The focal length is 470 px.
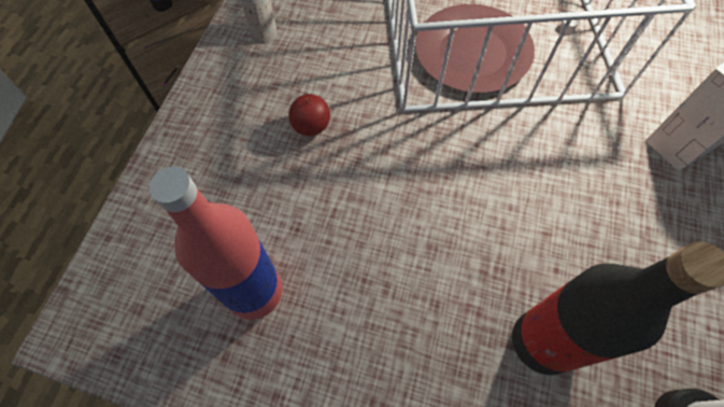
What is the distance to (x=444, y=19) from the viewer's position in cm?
79.8

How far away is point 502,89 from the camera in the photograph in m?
0.70

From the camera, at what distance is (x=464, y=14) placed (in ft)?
2.63

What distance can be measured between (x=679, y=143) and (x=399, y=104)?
1.260 feet

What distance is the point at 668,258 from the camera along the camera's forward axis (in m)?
0.33

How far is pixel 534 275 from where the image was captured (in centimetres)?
62.2

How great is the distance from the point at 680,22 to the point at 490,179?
29.6 cm

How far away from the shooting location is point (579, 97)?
730mm

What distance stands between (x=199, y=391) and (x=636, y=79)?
2.389 feet

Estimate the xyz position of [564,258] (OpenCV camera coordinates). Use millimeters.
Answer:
(262, 71, 632)

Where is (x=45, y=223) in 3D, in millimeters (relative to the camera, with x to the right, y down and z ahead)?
(-977, 61, 1394)

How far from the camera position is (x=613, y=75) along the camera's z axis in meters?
0.75

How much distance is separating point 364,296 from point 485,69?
0.42 meters

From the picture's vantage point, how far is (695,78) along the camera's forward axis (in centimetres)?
75.7

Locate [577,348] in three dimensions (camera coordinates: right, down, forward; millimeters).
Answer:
(194, 131, 444)

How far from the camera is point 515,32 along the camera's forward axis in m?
0.78
